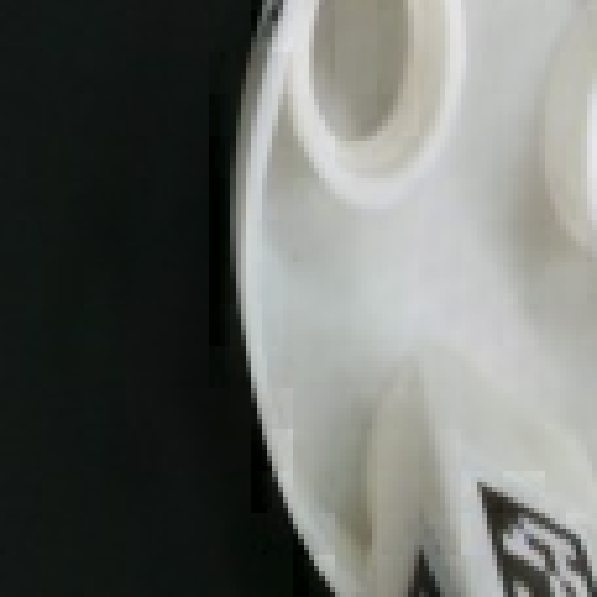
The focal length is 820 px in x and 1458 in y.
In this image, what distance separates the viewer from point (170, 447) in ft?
0.624

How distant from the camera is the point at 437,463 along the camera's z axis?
0.147 meters

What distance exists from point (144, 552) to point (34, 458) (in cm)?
2.9

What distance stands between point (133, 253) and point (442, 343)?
0.070 meters

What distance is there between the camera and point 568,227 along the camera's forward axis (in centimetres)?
18.6

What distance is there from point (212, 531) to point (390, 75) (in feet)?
0.234

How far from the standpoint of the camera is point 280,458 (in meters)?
0.163

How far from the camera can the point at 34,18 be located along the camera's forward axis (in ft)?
0.575

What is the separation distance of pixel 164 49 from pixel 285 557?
73 mm

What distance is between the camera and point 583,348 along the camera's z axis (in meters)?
0.192

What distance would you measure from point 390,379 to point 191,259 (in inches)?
1.84

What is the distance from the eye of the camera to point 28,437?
18.5 cm

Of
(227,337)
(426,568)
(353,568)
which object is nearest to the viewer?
(426,568)

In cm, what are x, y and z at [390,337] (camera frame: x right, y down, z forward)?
(2.0, 0.5, 18.6)

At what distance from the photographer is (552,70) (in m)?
0.184

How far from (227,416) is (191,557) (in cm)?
2.1

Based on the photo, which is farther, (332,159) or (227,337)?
(227,337)

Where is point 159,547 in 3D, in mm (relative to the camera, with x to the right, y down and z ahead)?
(-33, 33, 192)

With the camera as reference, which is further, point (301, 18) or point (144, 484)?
point (144, 484)

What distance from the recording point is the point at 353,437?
0.607 ft

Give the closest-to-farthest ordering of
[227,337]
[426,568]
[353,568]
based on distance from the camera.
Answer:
[426,568] < [353,568] < [227,337]

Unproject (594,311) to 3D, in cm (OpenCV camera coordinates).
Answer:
(6.5, 0.2, 19.2)

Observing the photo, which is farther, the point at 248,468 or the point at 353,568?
the point at 248,468
